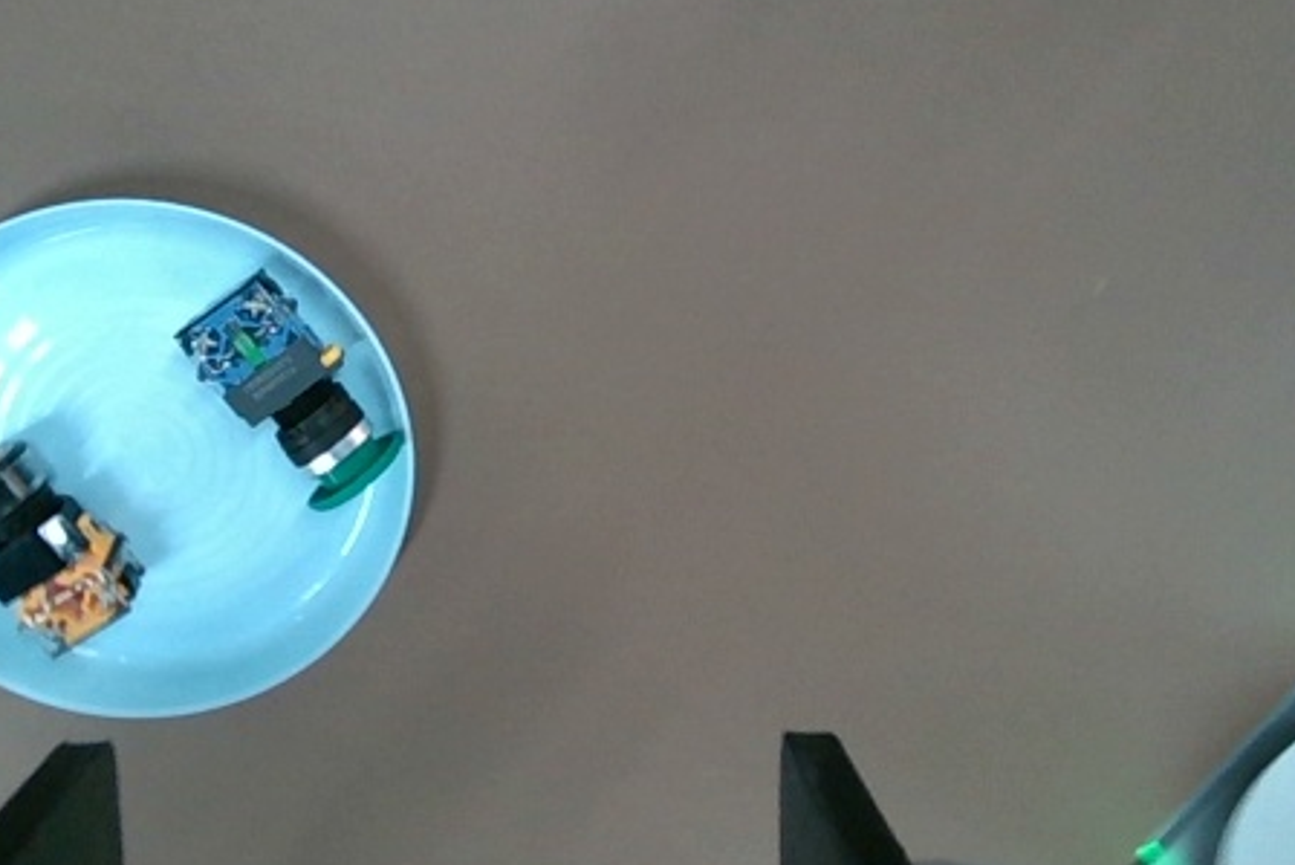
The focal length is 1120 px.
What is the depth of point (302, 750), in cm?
43.2
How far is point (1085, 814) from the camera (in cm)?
49.2
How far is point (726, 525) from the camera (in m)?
0.433
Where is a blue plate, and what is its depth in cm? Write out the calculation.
Pixel: (33, 337)
Endpoints: (128, 201), (128, 716)
Apparent size = 716 − 201 = 515 px
True size ≈ 18.4 cm
Depth = focal length × true size / apparent size = 1120 × 18.4 / 515 = 40.0 cm
